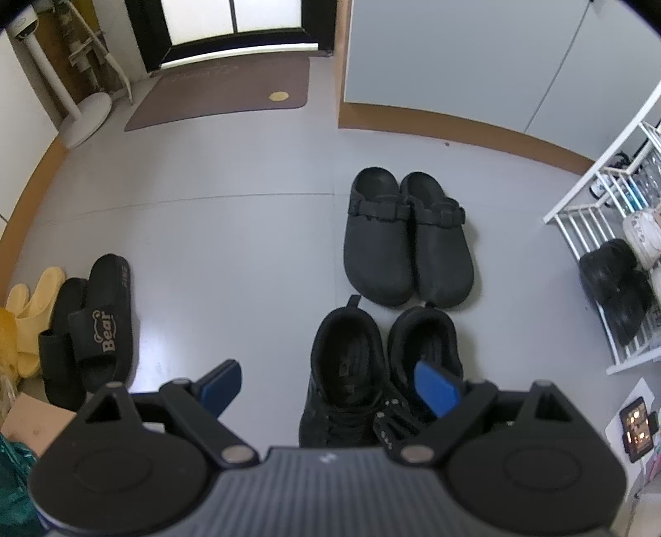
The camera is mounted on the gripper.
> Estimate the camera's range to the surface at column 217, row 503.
4.5 centimeters.
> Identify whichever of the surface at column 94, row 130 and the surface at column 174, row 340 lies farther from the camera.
The surface at column 94, row 130.
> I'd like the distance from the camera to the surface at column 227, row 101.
74.8 centimeters.
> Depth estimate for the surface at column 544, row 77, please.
44.3 centimeters.
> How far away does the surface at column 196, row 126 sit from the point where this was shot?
70.3 centimeters.
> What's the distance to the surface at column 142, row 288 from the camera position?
51.8 centimeters.
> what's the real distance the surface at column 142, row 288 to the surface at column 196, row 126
49.0 centimeters.
